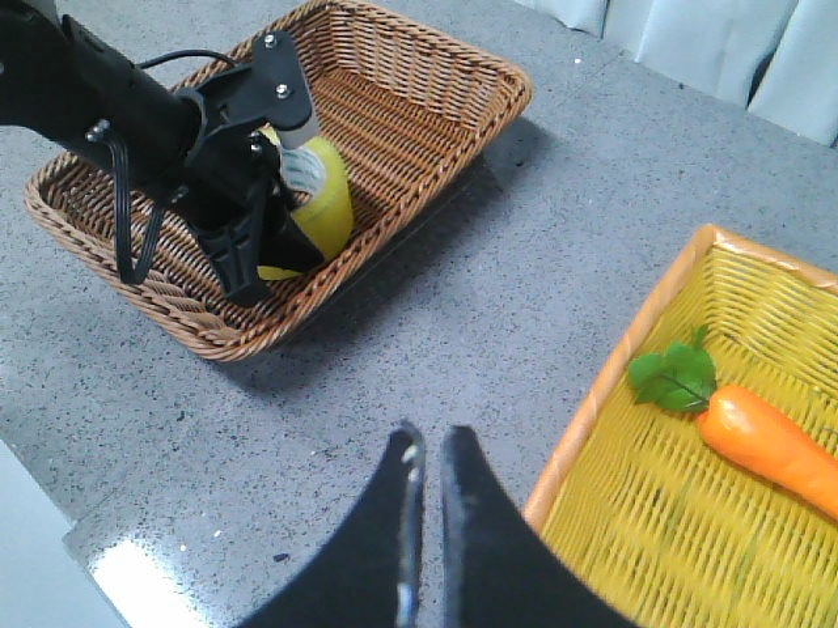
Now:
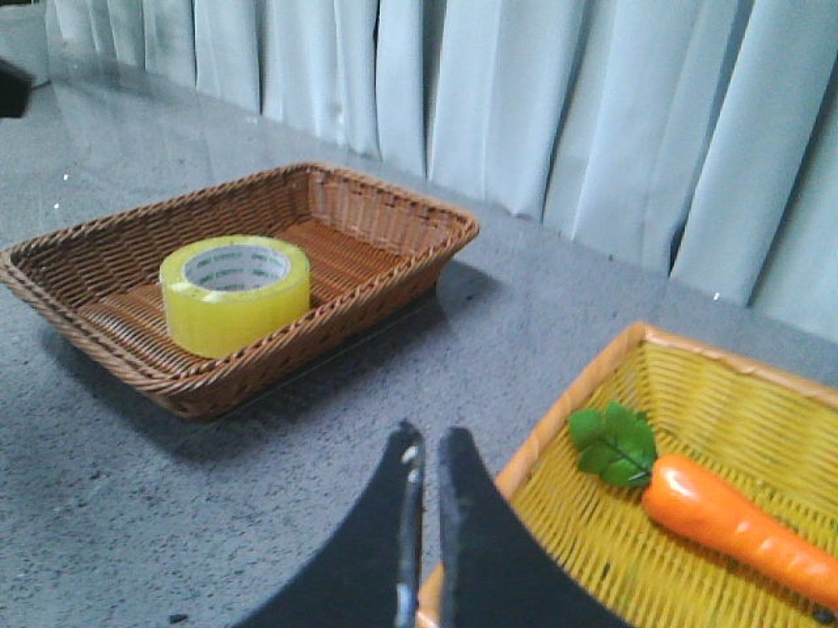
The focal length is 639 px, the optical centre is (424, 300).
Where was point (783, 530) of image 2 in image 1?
[833, 466]
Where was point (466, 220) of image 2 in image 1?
[515, 81]
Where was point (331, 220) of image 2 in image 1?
[361, 68]
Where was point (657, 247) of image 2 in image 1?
[737, 78]
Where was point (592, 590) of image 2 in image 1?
[643, 519]
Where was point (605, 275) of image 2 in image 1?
[673, 115]
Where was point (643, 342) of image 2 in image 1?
[712, 247]
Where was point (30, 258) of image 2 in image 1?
[58, 183]
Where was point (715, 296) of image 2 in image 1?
[797, 133]
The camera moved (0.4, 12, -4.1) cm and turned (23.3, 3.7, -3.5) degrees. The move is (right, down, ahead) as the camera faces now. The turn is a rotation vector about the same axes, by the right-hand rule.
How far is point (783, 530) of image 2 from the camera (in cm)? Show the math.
Match in image 1: (833, 466)
Lens distortion: small
Corrected for the turn = (833, 466) rotated by (-23.3, -3.7, 3.5) degrees = (840, 812)
Disparity in y = 812 - 530 = 282 px
Pixels from centre = 812 - 300 = 512 px
Depth = (focal length * move down - pixels from centre * move ahead) / disparity = (639 * 12 - 512 * (-4.1)) / 282 = (7668 - (-2099.2)) / 282 = 9767.2 / 282 = 34.6 cm
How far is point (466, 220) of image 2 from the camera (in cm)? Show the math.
Match in image 1: (515, 81)
Lens distortion: small
Corrected for the turn = (515, 81) rotated by (-23.3, -3.7, 3.5) degrees = (474, 354)
Disparity in y = 354 - 220 = 134 px
Pixels from centre = 354 - 300 = 54 px
Depth = (focal length * move down - pixels from centre * move ahead) / disparity = (639 * 12 - 54 * (-4.1)) / 134 = (7668 - (-221.4)) / 134 = 7889.4 / 134 = 58.9 cm
